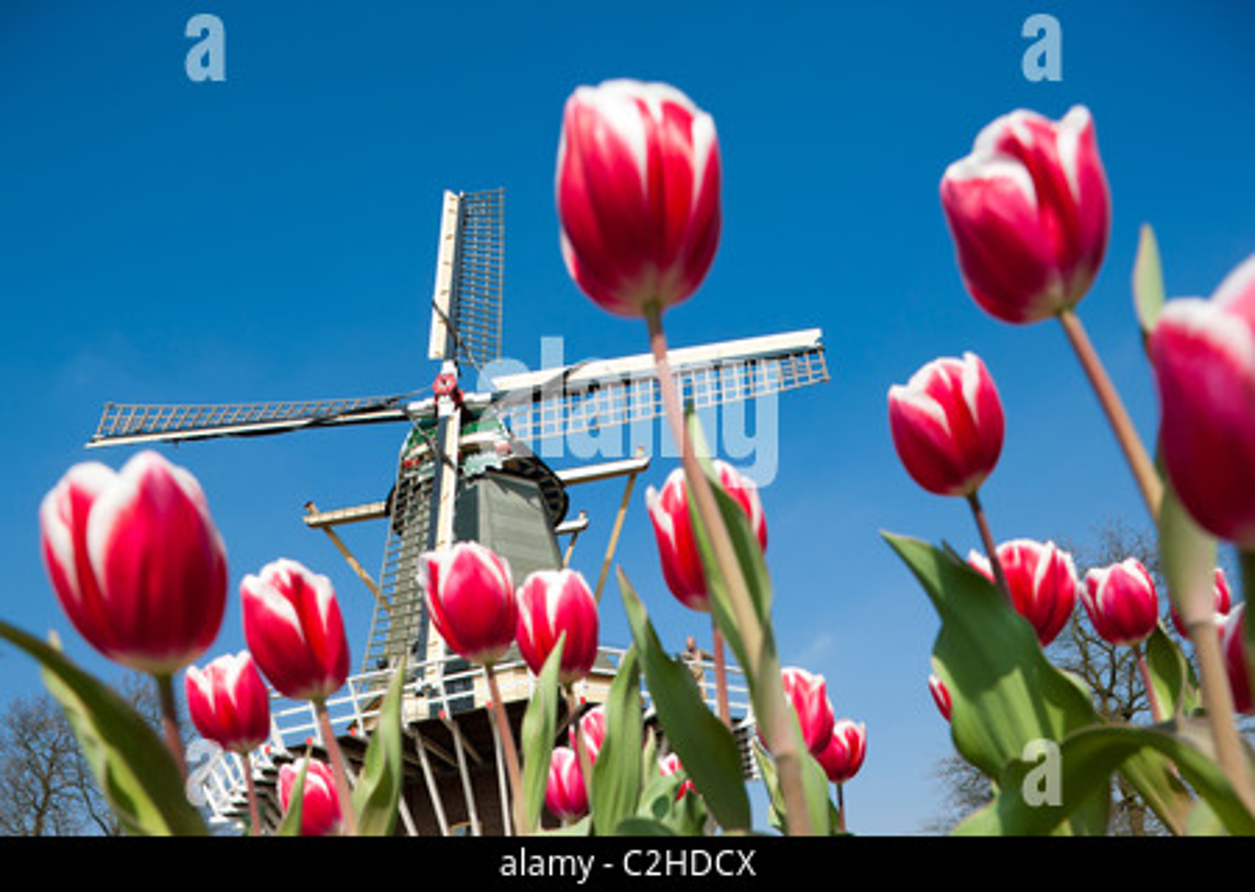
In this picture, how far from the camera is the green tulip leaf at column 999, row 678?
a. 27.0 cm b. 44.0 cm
b. 44.0 cm
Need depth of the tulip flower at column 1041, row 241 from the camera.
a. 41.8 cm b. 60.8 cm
a. 41.8 cm
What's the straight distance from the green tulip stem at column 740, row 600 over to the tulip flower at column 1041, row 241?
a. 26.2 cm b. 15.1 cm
b. 15.1 cm
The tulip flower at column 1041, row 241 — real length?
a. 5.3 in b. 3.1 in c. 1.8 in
a. 5.3 in
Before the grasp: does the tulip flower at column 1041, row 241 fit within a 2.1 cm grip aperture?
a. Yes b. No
b. No
